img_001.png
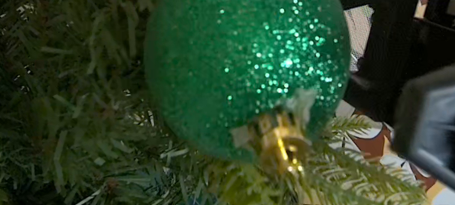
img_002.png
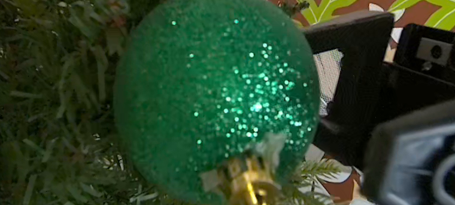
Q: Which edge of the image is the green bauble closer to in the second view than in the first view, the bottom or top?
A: bottom
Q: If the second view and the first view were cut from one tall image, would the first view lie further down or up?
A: down
